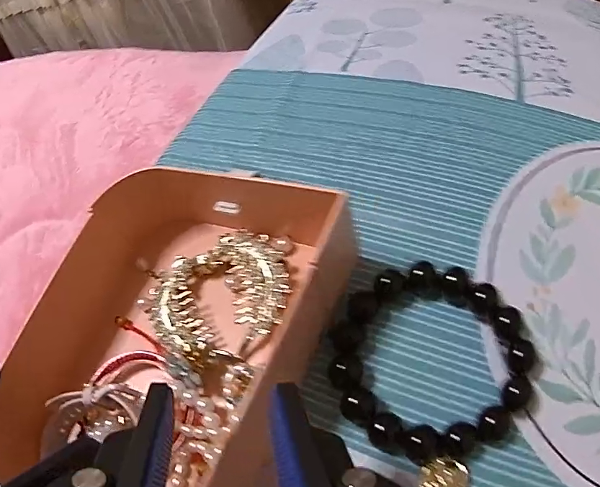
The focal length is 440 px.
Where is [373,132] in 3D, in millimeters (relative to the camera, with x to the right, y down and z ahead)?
(47, -68, 264)

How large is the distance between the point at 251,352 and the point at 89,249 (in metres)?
0.103

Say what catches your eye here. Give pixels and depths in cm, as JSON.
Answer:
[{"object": "tabletop", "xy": [436, 146], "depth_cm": 24.6}]

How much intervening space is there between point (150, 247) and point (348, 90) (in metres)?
0.170

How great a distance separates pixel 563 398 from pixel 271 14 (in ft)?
4.275

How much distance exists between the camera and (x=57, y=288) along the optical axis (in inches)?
7.83

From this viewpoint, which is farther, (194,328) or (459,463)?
(194,328)

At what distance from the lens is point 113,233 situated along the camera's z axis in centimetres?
22.8

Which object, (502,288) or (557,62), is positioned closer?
(502,288)

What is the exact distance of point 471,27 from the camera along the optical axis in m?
0.310

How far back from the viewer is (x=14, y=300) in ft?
1.431

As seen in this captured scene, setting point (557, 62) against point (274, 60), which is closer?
point (557, 62)

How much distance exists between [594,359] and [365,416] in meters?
0.109

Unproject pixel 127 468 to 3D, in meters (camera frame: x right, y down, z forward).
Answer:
(-0.033, 0.045, 0.075)

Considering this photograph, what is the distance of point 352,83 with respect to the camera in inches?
11.67

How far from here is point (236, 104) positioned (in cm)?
31.3

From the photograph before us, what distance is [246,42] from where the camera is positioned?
121.2 centimetres

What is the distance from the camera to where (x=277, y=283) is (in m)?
0.203
